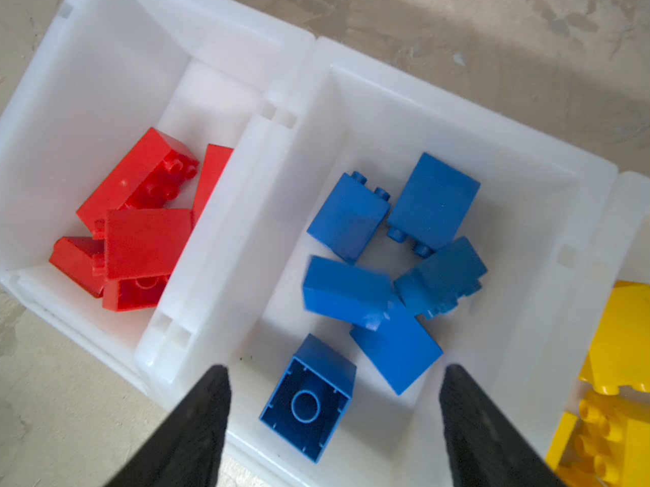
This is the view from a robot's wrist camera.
Width-wise, the blue brick at column 353, row 213 comes in at 1.2 inches.
The real-world width of the blue lego at column 306, row 408 is close to 1.3 inches.
